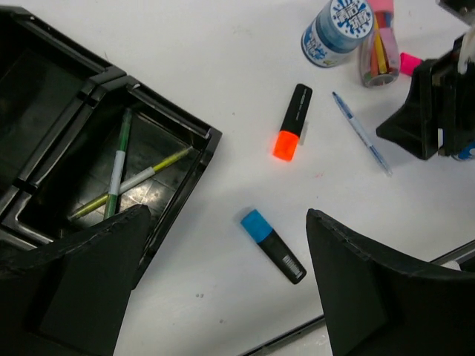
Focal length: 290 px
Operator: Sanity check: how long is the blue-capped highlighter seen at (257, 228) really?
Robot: 0.106 m
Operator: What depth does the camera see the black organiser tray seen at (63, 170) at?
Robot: 0.263 m
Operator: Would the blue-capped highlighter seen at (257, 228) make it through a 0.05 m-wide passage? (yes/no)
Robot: yes
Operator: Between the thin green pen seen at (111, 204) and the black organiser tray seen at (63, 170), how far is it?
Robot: 0.060 m
